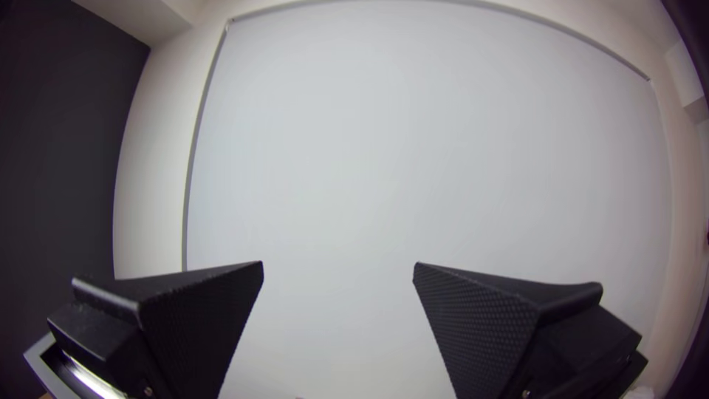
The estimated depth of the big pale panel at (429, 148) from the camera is 0.518m.
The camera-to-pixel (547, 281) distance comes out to 0.434m.
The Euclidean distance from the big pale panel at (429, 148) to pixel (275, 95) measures 0.408m.
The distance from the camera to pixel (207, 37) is 0.700m.
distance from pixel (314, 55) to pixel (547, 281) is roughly 0.822m
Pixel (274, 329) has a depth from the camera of 0.593m.
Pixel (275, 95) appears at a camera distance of 0.615m.
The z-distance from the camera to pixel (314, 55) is 0.592m.
